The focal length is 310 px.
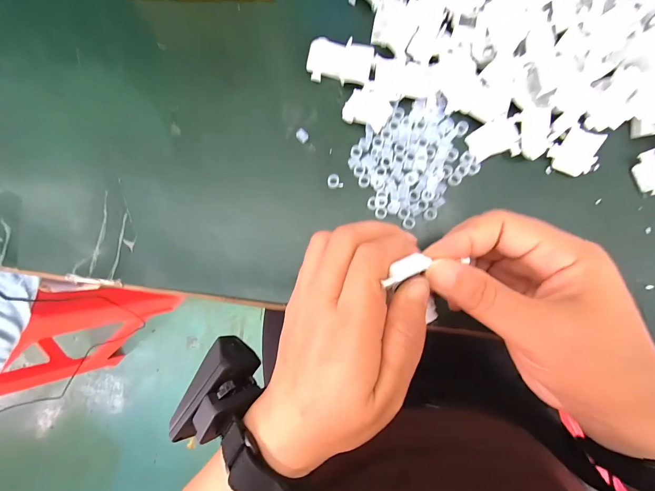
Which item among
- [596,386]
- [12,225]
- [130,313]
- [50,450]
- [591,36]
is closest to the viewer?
[596,386]

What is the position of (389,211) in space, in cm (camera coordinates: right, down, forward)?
(4.6, -2.5, 22.9)

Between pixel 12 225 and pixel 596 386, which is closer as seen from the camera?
pixel 596 386

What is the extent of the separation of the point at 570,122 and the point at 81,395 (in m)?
1.461

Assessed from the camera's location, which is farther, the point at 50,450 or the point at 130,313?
the point at 50,450

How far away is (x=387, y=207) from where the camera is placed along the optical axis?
0.750ft

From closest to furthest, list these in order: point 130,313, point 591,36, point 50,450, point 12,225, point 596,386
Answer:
point 596,386 < point 591,36 < point 12,225 < point 130,313 < point 50,450

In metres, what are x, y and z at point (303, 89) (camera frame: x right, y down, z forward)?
(-0.019, -0.124, 0.243)

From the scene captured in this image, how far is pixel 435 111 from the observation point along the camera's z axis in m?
0.228

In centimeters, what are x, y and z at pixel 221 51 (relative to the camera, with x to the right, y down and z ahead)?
(-8.8, -16.1, 25.5)

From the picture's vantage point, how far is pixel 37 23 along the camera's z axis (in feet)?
0.869

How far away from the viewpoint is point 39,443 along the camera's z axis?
3.470 feet

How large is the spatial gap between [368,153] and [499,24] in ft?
0.402

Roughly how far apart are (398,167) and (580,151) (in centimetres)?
12.6

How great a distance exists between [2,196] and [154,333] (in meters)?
0.886

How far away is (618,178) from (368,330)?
22.7cm

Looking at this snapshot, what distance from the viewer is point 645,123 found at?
21.2 cm

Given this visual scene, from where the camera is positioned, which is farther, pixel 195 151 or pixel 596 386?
pixel 195 151

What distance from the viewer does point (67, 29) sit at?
26.4 centimetres

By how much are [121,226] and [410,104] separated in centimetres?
24.8

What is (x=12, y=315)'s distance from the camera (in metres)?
0.505

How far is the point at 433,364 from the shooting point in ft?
1.080

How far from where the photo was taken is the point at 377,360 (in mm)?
148
